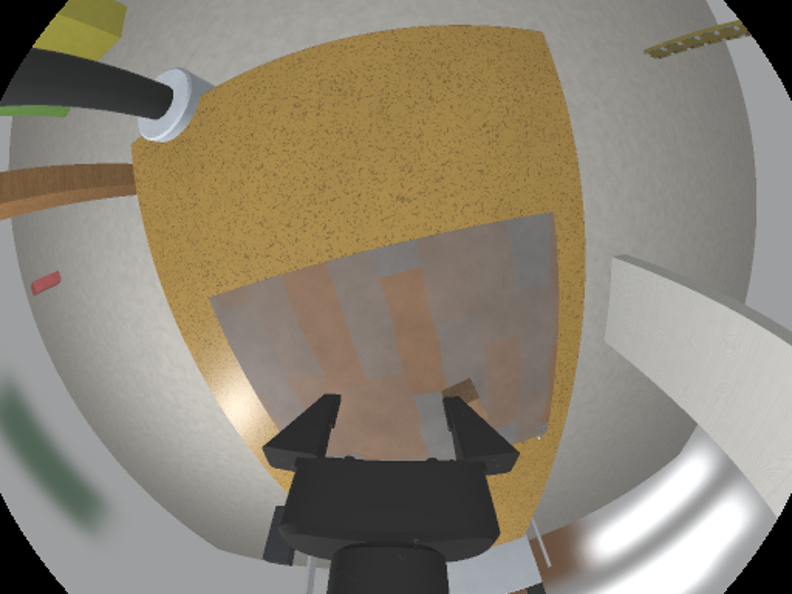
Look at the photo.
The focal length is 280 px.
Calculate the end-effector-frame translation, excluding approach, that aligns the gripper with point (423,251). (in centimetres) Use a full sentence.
To point right at point (423,251), I need to shift 2.8 cm right and 6.3 cm up.
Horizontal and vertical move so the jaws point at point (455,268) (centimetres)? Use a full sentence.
The lateral and vertical move bringing the gripper in line with point (455,268) is 6.1 cm right and 4.7 cm up.
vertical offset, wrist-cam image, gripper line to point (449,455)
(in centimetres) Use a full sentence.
The TCP, moving up or down in the tool frame to center on point (449,455), needs to go 24.2 cm down.
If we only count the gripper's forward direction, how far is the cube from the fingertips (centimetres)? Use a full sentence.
Depth-wise, along the approach, the cube lies in front of the fingers by 10.7 cm.
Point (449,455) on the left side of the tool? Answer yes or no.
No
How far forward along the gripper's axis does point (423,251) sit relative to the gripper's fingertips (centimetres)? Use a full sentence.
Depth-wise, along the approach, point (423,251) lies in front of the fingers by 13.3 cm.
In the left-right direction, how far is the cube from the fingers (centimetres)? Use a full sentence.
For the fingers to line up with the cube, the hand should shift 8.4 cm right.
